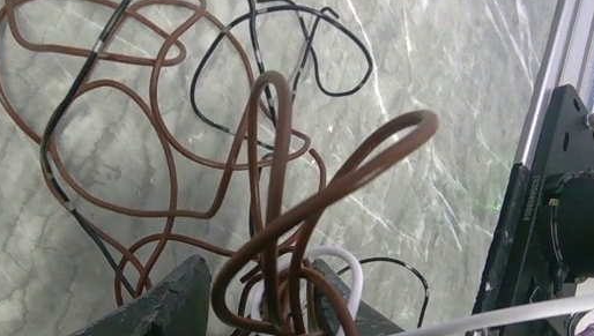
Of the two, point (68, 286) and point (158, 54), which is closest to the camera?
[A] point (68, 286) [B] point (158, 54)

[A]

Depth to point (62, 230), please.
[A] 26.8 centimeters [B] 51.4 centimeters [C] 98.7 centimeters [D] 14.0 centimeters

[D]

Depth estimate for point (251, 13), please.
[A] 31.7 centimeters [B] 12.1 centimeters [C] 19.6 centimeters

[C]

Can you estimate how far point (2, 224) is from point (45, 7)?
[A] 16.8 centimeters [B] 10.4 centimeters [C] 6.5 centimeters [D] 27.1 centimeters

[C]

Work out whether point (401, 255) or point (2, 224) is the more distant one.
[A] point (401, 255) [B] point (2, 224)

[A]

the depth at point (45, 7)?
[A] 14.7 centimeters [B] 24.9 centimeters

[A]

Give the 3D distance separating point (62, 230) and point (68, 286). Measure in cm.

1.6 centimeters

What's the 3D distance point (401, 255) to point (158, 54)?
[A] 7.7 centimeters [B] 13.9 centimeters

[B]

